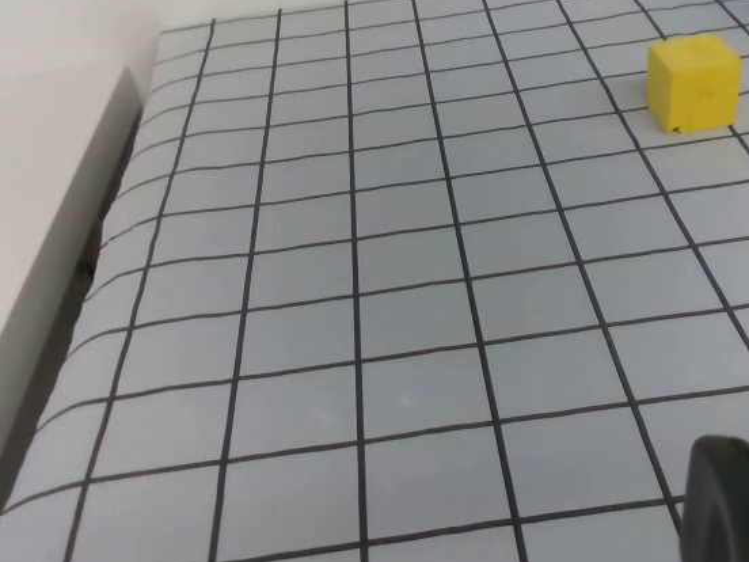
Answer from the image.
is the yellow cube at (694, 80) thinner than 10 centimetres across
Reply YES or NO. YES
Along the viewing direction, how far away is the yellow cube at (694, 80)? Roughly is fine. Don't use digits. forty-three centimetres
